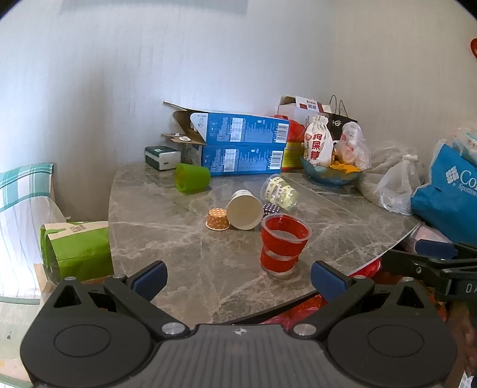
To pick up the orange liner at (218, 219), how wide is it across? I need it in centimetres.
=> I'd say 4 cm.
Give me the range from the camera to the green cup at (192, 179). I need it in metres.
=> 0.58 m, roughly.
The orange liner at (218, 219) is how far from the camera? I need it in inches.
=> Its depth is about 17 in.
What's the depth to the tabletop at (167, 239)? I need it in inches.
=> Around 15 in.
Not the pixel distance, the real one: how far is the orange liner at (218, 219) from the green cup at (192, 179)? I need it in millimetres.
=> They're about 197 mm apart.
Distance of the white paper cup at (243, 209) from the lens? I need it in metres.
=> 0.43 m, roughly.
